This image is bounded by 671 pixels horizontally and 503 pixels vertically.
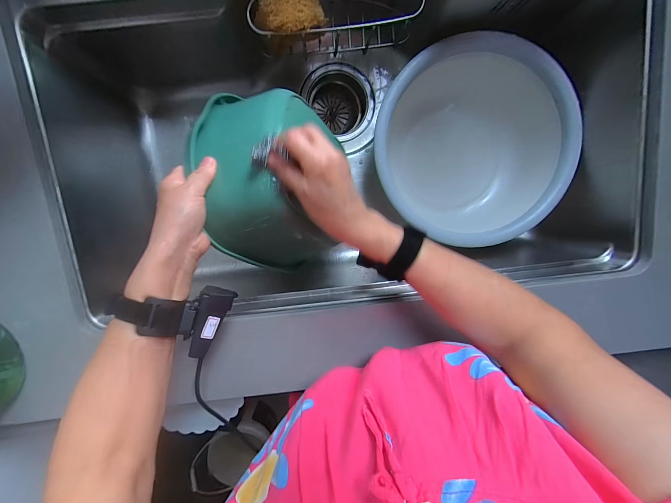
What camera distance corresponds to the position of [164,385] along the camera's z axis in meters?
0.29

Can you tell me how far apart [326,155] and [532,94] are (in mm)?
442

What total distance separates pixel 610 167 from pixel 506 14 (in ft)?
0.89

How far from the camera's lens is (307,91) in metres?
0.55

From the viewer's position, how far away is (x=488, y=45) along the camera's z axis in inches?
18.79

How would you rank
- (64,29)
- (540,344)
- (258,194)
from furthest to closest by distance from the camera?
(64,29) → (258,194) → (540,344)

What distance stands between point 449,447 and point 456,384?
0.169 ft

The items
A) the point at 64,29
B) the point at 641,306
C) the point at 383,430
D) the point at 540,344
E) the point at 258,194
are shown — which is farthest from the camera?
the point at 641,306

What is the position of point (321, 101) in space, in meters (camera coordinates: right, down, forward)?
(-0.030, -0.319, 0.608)

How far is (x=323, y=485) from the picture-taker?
19.2cm

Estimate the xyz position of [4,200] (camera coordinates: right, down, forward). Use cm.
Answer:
(-45.6, -7.0, 39.5)

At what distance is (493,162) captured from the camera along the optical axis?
0.54 metres

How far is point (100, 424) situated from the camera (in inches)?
9.47

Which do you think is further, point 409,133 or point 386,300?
point 409,133

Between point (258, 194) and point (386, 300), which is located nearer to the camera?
point (258, 194)

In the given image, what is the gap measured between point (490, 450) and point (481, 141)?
0.53m

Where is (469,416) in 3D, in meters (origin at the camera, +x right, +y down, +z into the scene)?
(0.094, 0.116, 0.201)

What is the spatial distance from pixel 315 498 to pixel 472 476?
0.322 ft

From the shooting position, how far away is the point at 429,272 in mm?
284

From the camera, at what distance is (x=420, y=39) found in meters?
0.43

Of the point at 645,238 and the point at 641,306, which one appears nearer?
the point at 645,238

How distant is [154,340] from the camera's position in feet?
0.90

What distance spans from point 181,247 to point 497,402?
0.998 feet
